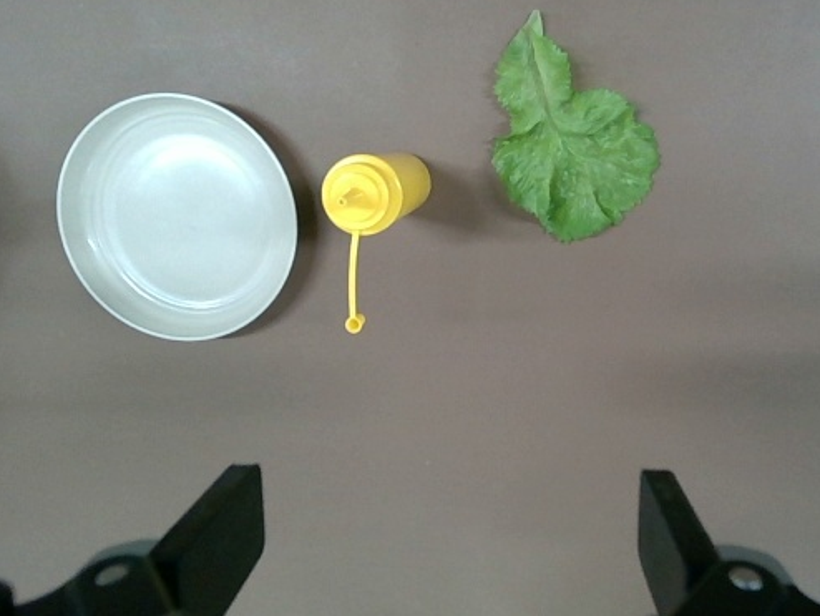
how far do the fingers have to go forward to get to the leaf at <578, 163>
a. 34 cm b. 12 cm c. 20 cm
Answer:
a.
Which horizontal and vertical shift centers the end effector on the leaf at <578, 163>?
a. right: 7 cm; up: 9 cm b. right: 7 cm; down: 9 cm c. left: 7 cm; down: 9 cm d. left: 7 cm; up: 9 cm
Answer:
a.
